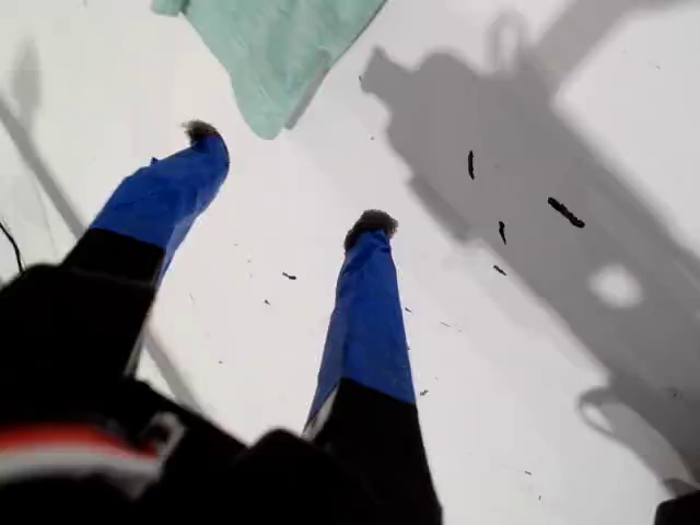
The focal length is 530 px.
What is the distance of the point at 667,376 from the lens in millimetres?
187

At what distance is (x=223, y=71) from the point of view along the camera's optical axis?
278 millimetres

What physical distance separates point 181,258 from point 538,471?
255 millimetres

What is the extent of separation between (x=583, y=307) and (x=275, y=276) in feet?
0.557

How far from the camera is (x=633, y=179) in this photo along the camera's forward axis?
17.2 cm

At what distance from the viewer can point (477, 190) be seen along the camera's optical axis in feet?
0.684

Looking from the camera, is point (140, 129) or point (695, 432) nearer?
point (695, 432)

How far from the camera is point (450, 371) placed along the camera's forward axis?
0.249 metres

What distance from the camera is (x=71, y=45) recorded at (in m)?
0.367

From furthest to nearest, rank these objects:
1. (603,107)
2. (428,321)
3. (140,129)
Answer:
(140,129) > (428,321) > (603,107)

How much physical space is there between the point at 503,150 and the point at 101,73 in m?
0.283

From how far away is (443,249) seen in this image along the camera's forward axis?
0.228 metres

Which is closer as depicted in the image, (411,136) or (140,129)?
(411,136)

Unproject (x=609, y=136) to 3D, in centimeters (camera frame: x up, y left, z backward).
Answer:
(4.1, -8.4, -17.3)

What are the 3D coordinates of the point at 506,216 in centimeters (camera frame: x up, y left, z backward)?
(1.8, -6.1, -20.4)

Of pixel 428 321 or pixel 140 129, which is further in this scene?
pixel 140 129

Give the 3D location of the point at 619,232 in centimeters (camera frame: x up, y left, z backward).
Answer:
(1.0, -9.1, -18.0)

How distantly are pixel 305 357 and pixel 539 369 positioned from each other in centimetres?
14.3

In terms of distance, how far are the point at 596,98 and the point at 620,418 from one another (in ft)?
0.385

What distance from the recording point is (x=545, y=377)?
21.7cm

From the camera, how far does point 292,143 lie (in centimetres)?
26.4

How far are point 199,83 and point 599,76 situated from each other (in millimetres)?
206

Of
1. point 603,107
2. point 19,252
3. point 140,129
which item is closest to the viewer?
point 603,107
